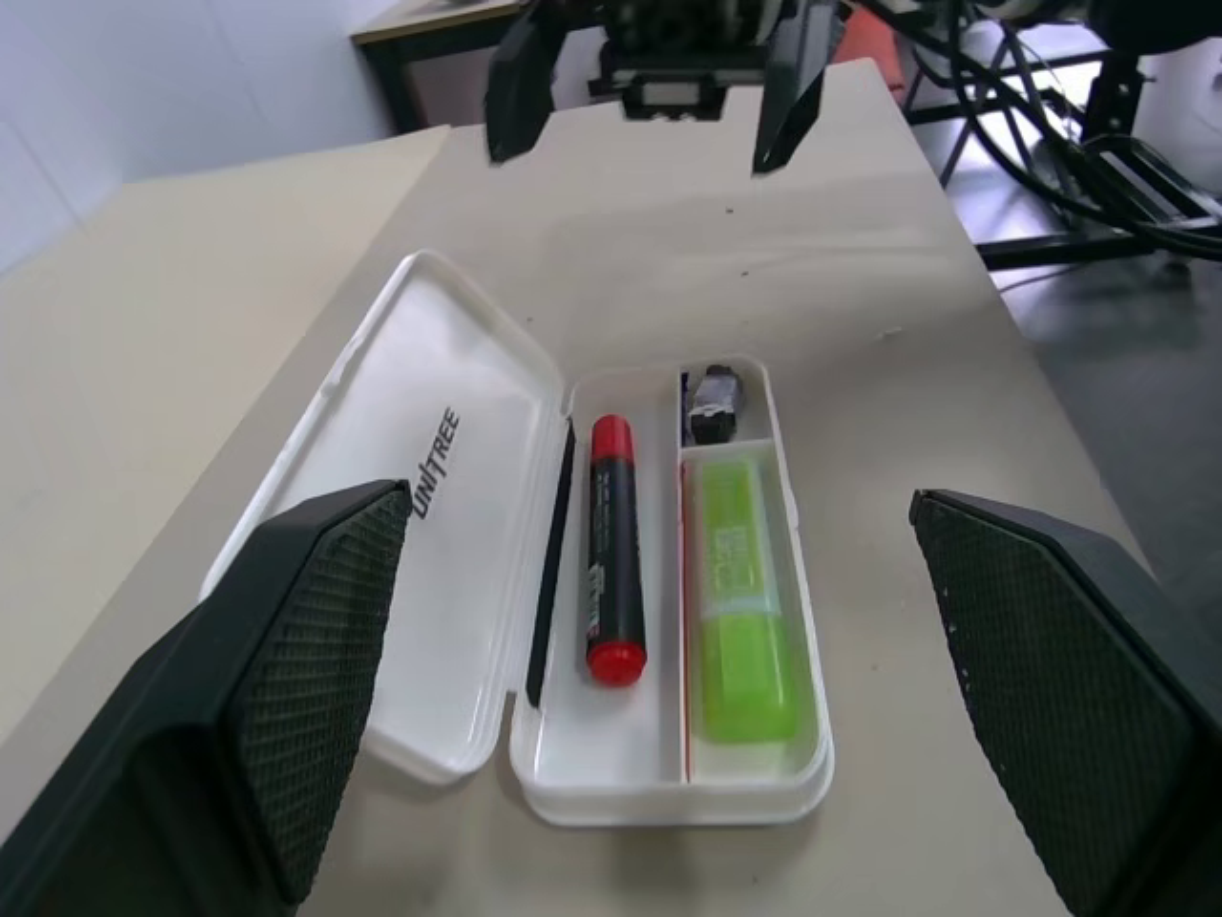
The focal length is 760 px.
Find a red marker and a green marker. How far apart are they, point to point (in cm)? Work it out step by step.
Red marker: at (615, 547), depth ~ 24.5 cm
Green marker: at (743, 602), depth ~ 22.1 cm
Gap across the image ~ 4.0 cm
Depth gap = 24.5 - 22.1 = 2.4 cm
Total distance = sqrt(gap across the image**2 + depth gap**2) = sqrt(4.0**2 + 2.4**2) = 4.7 cm
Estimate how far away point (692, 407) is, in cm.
32.0
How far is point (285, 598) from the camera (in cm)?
6.7
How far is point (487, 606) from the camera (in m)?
0.237
